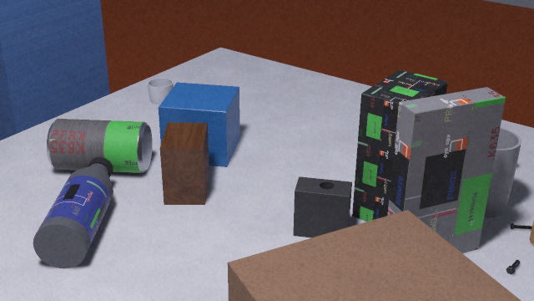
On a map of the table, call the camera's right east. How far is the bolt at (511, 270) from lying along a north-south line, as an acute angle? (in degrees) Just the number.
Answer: 40
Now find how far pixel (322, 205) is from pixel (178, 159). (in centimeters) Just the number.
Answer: 17.9
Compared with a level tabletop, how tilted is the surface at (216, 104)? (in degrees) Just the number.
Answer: 0
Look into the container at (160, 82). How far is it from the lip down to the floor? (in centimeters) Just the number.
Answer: 2.8
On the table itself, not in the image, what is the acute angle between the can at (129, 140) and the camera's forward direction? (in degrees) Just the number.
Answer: 86
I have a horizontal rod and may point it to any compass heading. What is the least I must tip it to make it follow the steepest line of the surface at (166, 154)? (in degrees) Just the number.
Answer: 90
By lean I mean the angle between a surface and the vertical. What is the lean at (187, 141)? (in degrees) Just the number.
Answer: 90
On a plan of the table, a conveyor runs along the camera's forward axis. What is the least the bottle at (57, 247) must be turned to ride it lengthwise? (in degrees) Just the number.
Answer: 2
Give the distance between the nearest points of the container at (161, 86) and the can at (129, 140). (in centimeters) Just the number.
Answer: 17.4
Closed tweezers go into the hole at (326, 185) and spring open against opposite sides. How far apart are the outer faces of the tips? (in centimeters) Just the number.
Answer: 1.6
